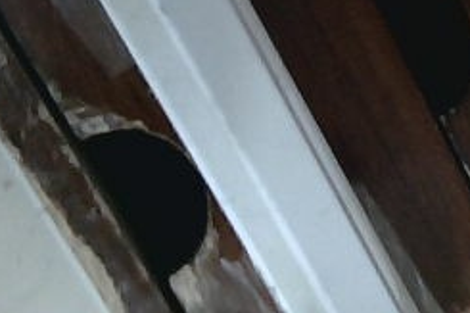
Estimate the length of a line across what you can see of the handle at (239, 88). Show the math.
Physical span ≈ 2.9 cm
Endpoints: (174, 125), (283, 64)
Apparent span = √((283 - 174)² + (125 - 64)²) = 125 px
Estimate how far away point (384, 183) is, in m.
0.23
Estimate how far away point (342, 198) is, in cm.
21.9
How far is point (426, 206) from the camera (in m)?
0.23
